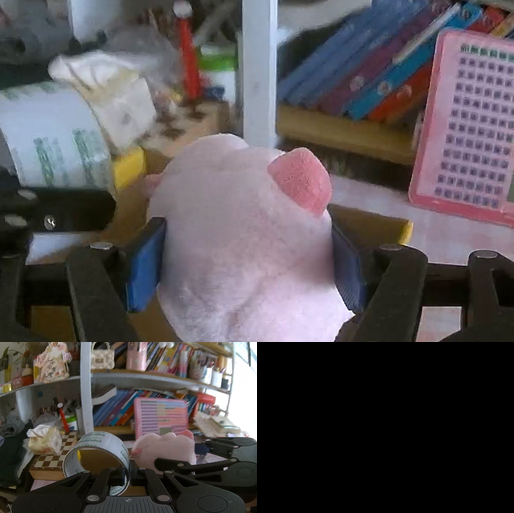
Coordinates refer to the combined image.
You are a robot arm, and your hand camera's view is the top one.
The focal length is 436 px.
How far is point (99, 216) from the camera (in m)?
0.17
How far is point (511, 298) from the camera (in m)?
0.07
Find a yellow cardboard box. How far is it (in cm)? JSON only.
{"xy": [129, 166], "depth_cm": 36.7}
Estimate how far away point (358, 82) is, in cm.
58.8
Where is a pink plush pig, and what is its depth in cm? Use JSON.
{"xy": [252, 236], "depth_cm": 11.2}
